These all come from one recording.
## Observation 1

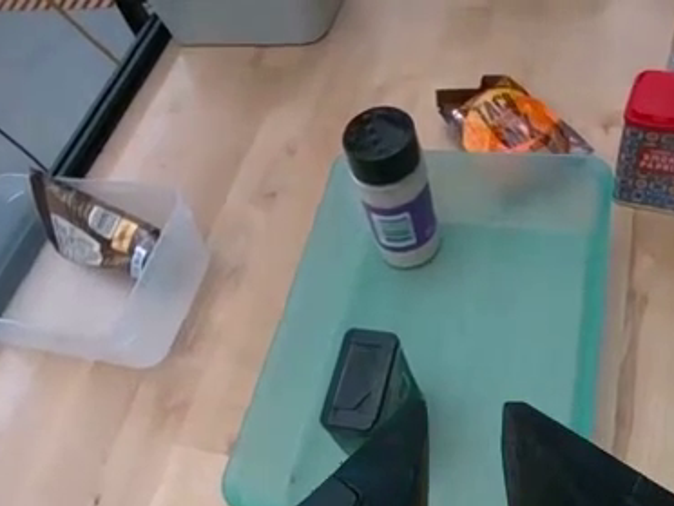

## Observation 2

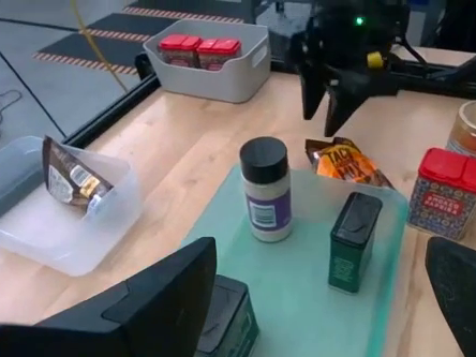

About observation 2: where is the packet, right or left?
Left
